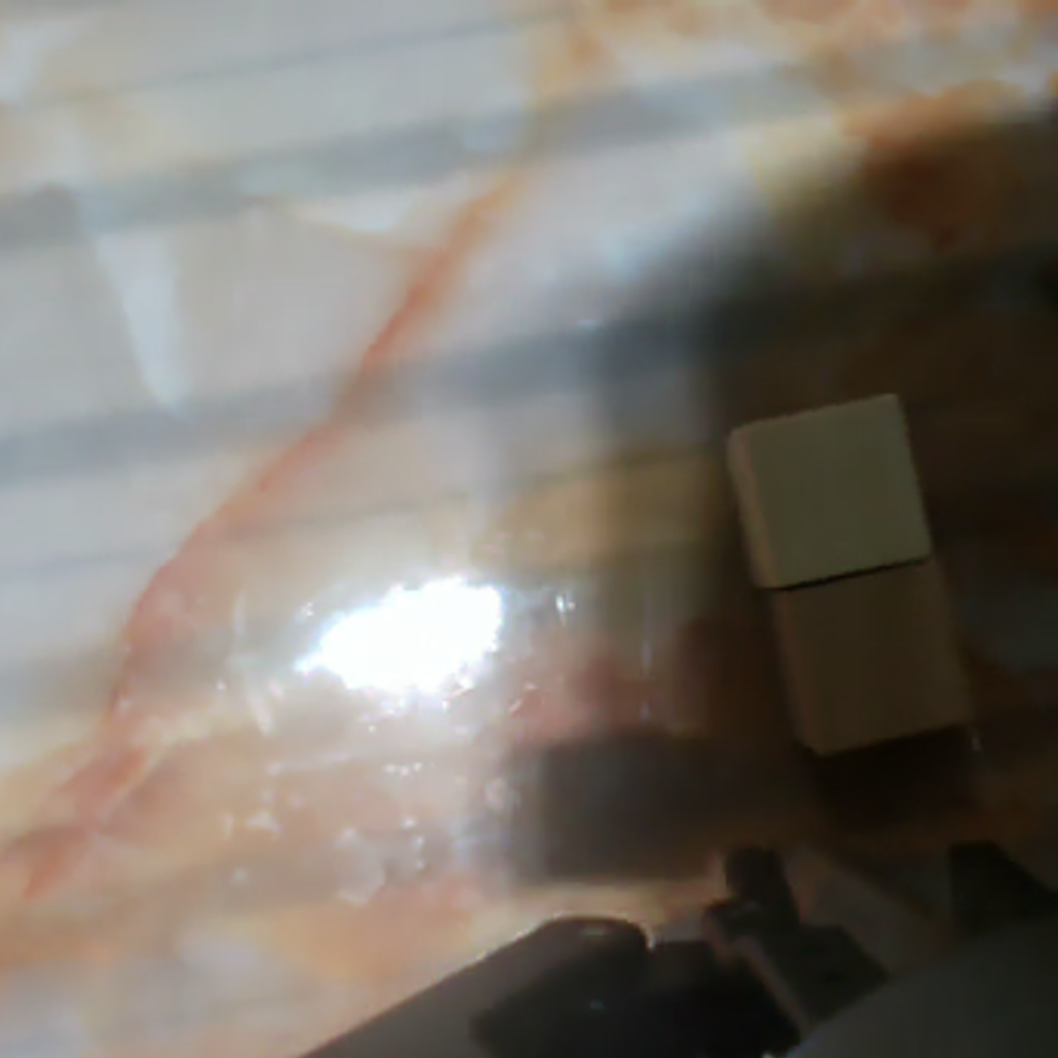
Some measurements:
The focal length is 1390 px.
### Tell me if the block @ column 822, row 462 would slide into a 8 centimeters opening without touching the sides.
Yes

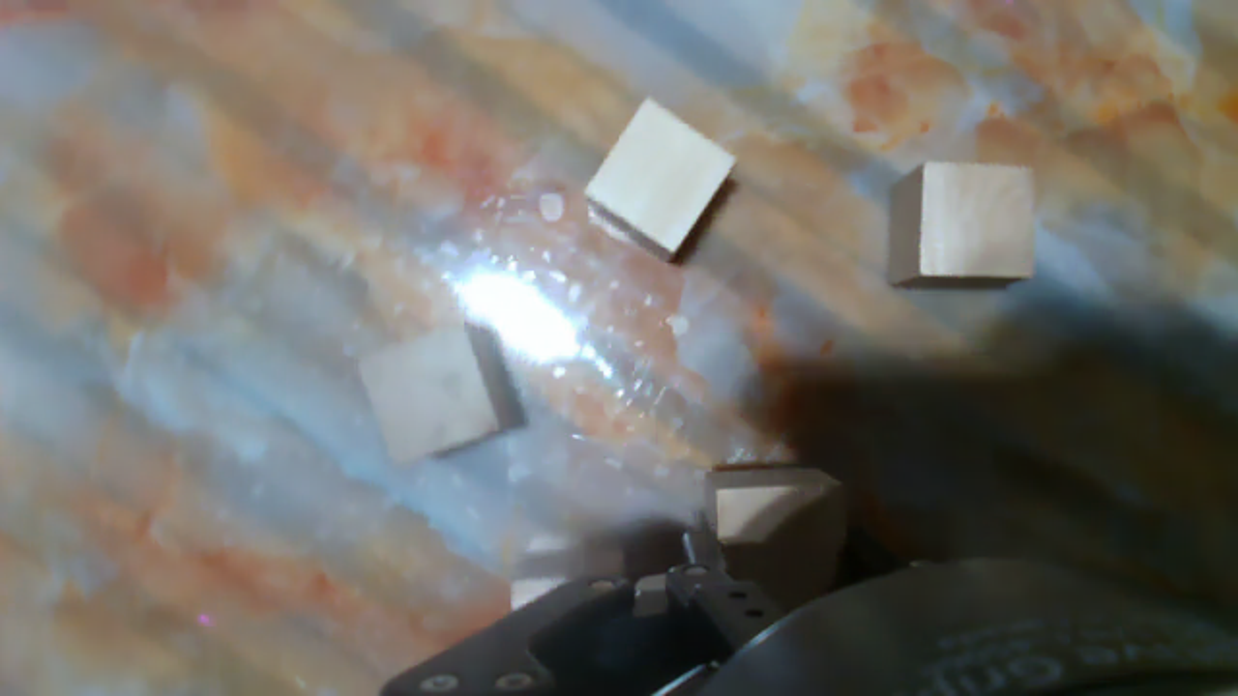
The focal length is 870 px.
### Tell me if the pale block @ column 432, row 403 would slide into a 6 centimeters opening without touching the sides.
Yes

